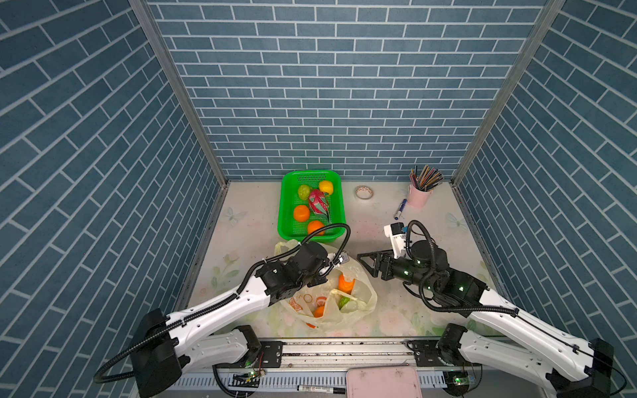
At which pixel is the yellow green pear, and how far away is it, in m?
(304, 191), 1.109 m
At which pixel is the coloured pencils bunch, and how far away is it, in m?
(426, 180), 1.076 m
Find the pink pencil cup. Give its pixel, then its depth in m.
(416, 199), 1.106 m
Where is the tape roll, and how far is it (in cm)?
(363, 192), 118.8 cm
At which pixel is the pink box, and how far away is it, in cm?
(384, 382), 68.8 cm
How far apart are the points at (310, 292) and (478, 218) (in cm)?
81.4
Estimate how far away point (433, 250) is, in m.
0.491
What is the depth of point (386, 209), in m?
1.124
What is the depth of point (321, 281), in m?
0.691
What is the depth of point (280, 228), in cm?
95.0
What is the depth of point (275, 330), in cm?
80.2
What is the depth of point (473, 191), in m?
1.144
